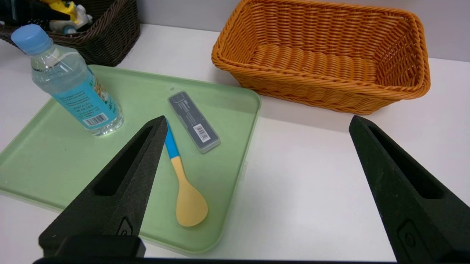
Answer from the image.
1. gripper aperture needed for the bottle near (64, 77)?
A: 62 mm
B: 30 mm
A
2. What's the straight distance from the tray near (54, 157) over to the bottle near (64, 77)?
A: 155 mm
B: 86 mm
A
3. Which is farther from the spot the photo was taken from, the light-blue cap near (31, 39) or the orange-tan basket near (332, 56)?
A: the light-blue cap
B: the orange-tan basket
B
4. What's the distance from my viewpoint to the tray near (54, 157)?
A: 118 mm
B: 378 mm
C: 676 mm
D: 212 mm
B
